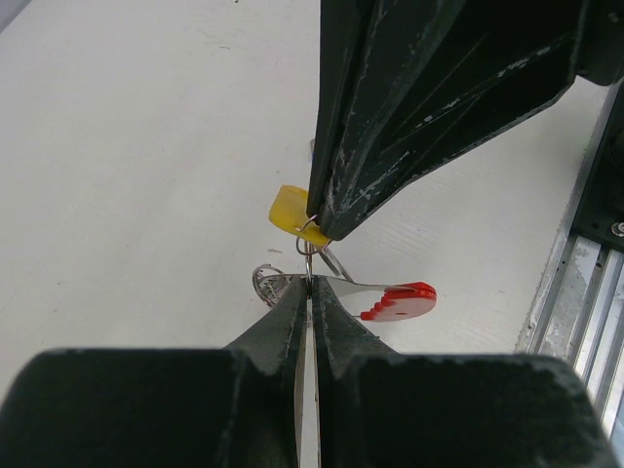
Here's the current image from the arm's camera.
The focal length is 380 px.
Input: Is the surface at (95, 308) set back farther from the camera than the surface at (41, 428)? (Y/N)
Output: Y.
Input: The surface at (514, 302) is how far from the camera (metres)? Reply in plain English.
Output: Maybe 0.341 m.
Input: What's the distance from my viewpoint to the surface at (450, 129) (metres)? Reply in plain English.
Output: Roughly 0.110 m.
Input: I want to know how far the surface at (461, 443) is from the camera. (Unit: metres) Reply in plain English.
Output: It's roughly 0.029 m from the lens.
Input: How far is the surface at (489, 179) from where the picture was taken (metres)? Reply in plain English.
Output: Looks like 0.379 m.
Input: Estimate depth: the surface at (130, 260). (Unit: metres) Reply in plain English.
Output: Maybe 0.379 m.
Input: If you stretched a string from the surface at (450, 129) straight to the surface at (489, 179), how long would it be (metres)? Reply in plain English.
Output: The distance is about 0.303 m.
